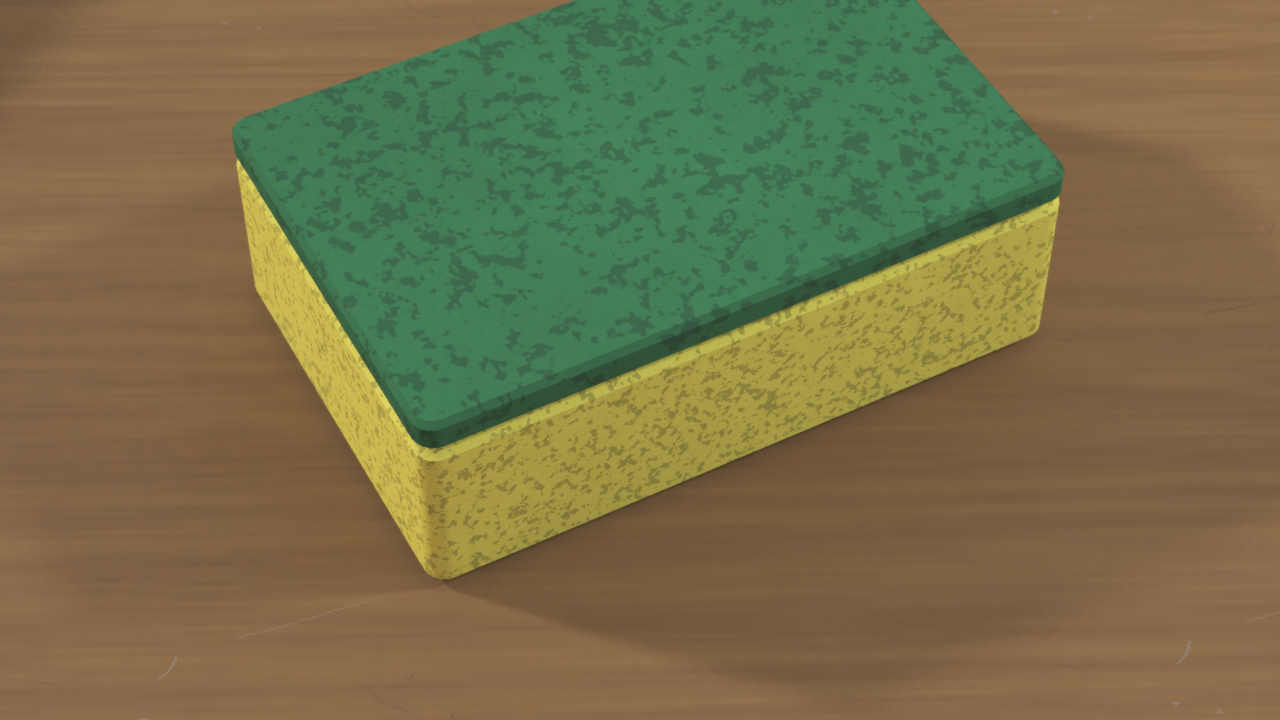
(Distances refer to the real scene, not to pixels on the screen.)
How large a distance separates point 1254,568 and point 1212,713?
2.9 cm

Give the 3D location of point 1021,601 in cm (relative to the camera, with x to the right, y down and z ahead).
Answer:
(5.9, 3.7, 43.0)

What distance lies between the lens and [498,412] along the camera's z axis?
0.41 m

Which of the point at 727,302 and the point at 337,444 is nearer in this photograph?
the point at 727,302

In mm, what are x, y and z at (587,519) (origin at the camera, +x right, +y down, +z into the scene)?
(-8, 25, 437)

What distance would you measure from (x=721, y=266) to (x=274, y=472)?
82mm

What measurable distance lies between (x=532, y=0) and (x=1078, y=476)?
0.478 ft

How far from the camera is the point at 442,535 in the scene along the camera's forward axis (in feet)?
1.38

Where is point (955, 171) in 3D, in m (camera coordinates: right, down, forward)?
(0.050, -0.030, 0.437)

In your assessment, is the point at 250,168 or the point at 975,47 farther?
the point at 975,47

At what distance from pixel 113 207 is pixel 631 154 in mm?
102

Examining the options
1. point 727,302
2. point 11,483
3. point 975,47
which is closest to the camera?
point 727,302

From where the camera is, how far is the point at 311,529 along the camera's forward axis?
1.441ft

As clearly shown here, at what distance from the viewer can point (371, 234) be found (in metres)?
0.43

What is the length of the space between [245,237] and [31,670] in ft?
0.31

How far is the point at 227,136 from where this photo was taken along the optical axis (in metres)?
0.50

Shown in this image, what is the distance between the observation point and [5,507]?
442 mm

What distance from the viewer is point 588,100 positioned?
0.45m

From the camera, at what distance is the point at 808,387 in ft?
1.45

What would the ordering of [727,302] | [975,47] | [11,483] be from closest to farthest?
[727,302], [11,483], [975,47]

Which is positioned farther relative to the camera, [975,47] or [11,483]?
[975,47]

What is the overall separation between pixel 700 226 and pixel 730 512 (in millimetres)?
47

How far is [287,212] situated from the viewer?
1.414ft
